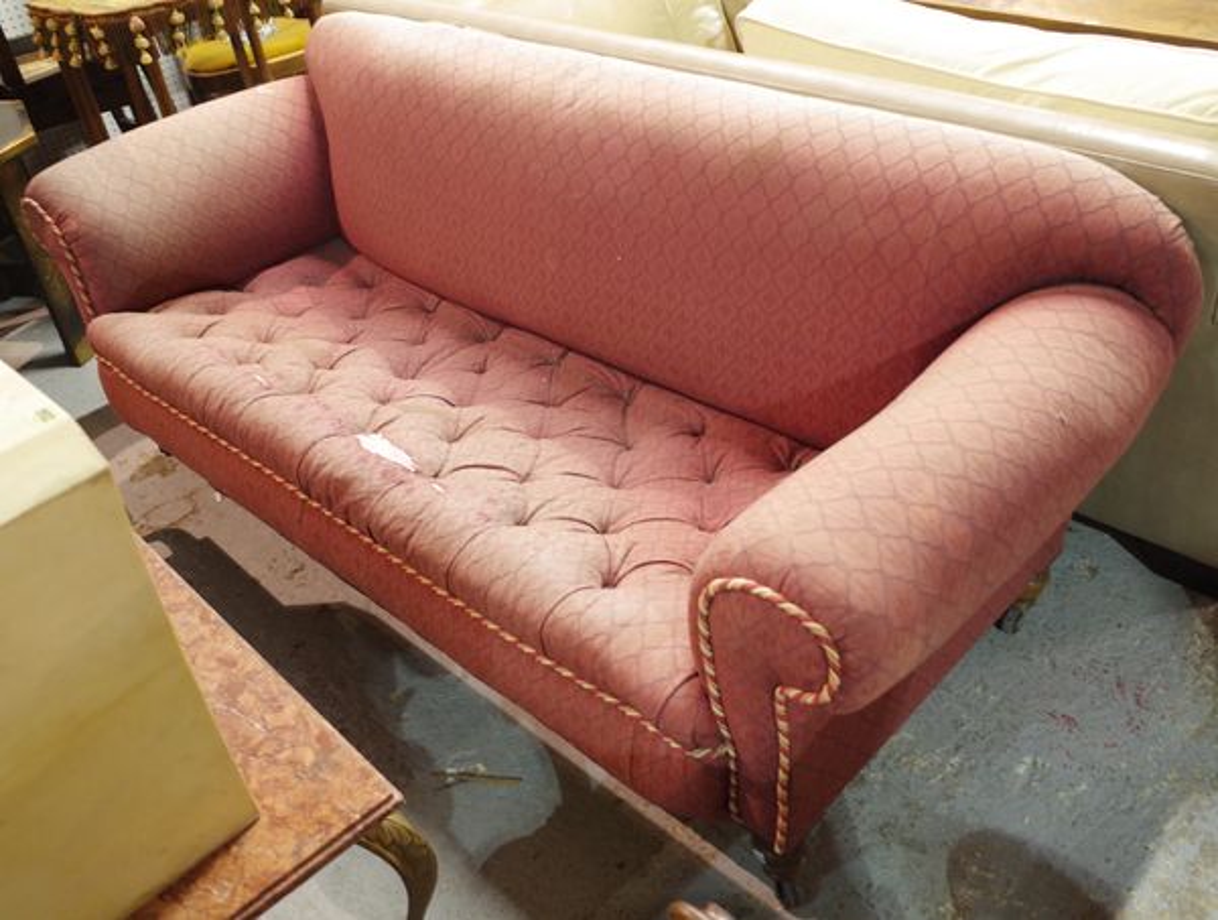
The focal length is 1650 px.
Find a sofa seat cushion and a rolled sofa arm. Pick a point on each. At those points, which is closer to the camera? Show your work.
Sofa seat cushion: pixel (474, 455), depth ≈ 268.6 cm
Rolled sofa arm: pixel (914, 527), depth ≈ 205.9 cm
Compare the depths: 205.9 < 268.6
Closer to the camera: rolled sofa arm
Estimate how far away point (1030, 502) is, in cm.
212.8
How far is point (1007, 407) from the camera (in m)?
2.18
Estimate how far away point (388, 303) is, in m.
3.17
